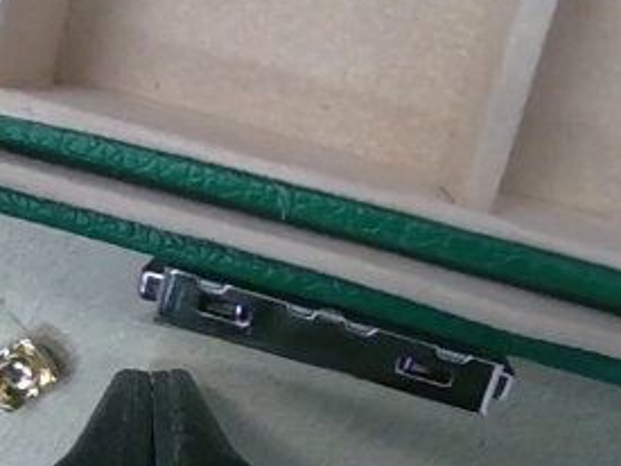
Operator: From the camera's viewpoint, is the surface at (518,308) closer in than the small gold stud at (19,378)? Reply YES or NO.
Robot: YES
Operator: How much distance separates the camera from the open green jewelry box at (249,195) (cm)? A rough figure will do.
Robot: It's 9 cm away.
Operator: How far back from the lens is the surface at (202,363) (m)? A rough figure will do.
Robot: It's about 0.15 m away.
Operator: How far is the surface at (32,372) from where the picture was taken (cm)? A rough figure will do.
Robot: Depth: 15 cm.
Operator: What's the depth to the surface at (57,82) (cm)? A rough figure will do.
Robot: 10 cm, roughly.
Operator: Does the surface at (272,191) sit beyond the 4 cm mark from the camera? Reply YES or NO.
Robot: YES
